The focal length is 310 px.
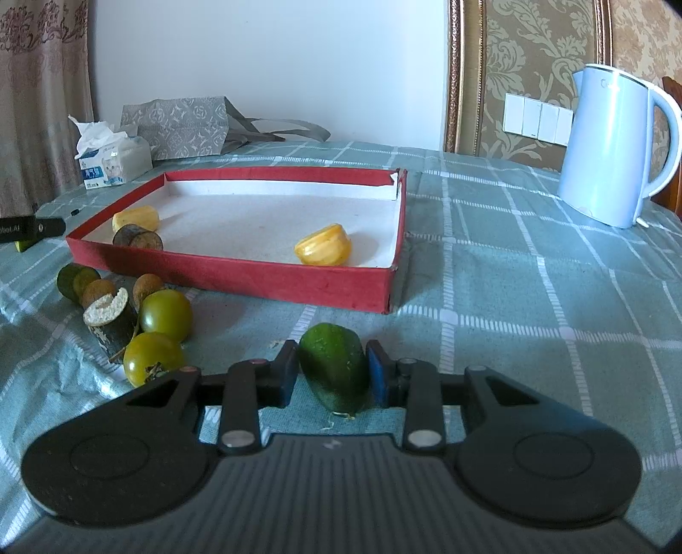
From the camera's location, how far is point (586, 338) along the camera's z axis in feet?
0.544

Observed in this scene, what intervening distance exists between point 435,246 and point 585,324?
148mm

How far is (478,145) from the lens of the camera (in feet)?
1.991

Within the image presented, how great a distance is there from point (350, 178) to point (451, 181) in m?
0.168

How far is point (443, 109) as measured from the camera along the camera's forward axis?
0.642 metres

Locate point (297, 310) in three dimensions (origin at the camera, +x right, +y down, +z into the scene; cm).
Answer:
(-2.2, 2.6, 20.5)

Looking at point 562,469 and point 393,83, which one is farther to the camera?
point 393,83

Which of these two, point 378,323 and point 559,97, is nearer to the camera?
point 378,323

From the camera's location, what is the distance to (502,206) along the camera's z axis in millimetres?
350

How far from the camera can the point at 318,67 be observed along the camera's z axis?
2.251 feet

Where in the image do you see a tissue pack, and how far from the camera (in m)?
(113, 160), 0.451 m

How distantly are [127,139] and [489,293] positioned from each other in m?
0.614

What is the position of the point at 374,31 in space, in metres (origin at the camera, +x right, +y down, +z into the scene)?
(0.105, -0.574, 0.602)

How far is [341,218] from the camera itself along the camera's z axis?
1.008 feet

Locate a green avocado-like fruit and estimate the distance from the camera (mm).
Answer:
(335, 369), 121 mm

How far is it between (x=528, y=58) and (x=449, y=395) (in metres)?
0.733

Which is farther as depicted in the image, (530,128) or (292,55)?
(292,55)

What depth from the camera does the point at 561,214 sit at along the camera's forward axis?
1.117ft

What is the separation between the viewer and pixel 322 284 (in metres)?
0.192

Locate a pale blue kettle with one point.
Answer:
[610,149]
